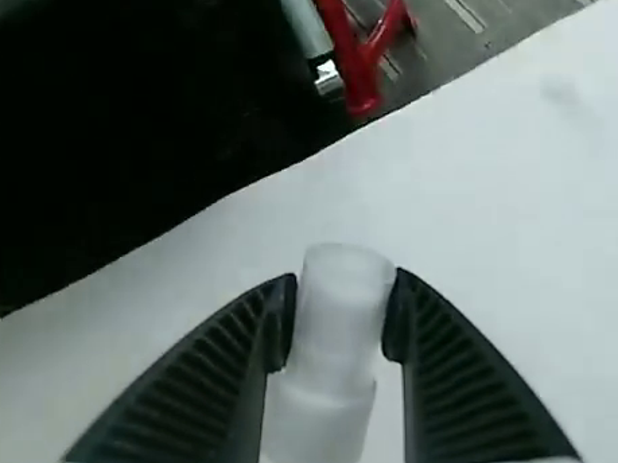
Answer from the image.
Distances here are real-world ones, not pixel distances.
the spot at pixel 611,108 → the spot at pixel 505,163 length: 0.09 metres
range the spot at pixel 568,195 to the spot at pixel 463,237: 0.08 metres
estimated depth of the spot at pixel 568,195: 0.40 metres
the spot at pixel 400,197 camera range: 0.45 metres
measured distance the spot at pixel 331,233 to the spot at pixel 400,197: 0.06 metres
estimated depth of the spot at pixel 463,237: 0.41 metres
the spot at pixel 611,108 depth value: 0.43 metres
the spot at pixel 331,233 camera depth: 0.45 metres
